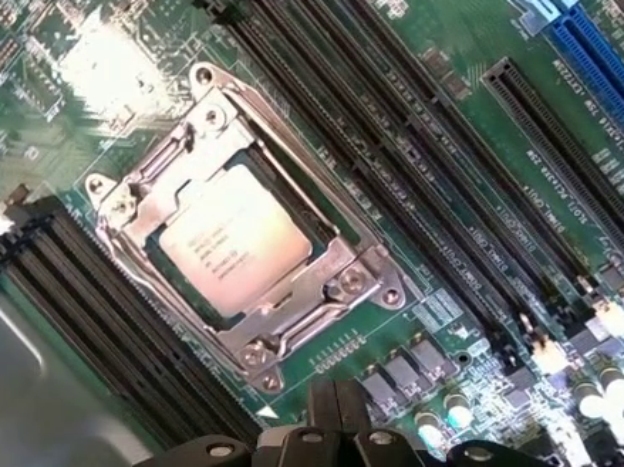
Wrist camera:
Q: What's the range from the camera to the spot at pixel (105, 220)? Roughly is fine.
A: 20 cm
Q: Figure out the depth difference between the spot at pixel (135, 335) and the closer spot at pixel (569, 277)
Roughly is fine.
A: 3 cm
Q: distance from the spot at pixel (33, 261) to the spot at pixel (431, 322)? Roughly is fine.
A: 15 cm
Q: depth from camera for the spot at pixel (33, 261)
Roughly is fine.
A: 21 cm
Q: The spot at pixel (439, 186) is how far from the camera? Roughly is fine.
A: 17 cm
